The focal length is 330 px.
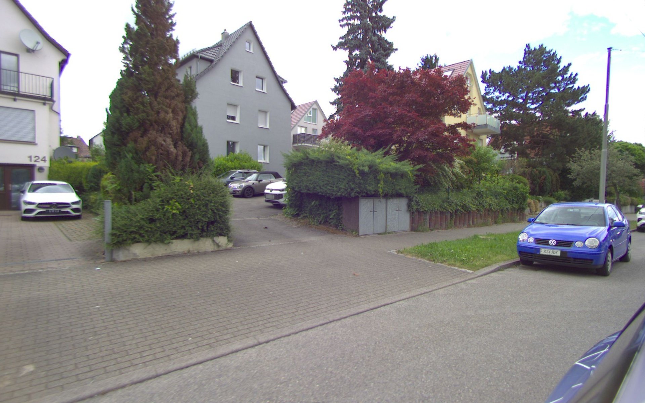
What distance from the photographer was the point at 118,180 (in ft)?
24.4

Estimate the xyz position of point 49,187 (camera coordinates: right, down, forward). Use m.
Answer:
(-12.13, -0.44, 15.09)

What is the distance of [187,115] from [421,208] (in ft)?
29.0

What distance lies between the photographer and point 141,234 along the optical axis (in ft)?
22.1

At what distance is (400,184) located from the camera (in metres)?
11.5

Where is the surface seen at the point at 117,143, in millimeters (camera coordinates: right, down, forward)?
(-4627, -1189, 7668)

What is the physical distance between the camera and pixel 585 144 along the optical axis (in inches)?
1158

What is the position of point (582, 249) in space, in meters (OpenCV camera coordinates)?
(5.25, 0.99, 6.62)

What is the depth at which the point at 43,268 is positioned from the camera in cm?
578

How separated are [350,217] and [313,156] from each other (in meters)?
2.41

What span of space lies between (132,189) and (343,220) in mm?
6528

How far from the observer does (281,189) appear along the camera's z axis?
14837mm

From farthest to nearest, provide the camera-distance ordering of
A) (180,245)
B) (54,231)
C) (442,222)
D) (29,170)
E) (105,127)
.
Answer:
1. (29,170)
2. (442,222)
3. (54,231)
4. (105,127)
5. (180,245)

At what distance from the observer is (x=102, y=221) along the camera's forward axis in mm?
6706

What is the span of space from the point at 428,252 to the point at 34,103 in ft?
62.3

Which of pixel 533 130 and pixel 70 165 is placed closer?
pixel 70 165

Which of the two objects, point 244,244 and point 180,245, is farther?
point 244,244

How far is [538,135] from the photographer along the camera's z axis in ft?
120

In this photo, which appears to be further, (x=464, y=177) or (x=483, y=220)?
(x=464, y=177)

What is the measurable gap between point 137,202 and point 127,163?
84cm

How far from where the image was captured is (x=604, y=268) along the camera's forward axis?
6.76 metres

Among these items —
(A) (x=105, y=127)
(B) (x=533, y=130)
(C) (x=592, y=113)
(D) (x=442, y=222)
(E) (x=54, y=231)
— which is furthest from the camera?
(B) (x=533, y=130)

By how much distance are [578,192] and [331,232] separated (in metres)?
32.3
